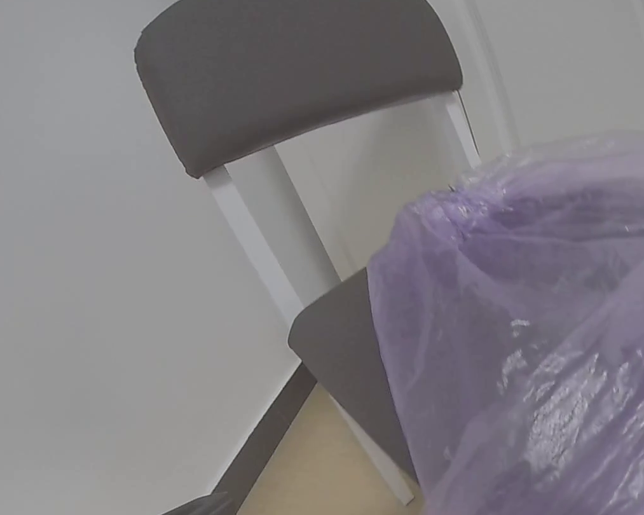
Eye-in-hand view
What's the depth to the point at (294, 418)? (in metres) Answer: 0.855 metres
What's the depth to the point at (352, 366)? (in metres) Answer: 0.217 metres
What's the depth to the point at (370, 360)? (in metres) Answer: 0.208 metres
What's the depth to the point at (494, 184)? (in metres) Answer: 0.299 metres
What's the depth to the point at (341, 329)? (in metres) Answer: 0.268 metres
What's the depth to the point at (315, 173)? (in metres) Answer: 0.730 metres
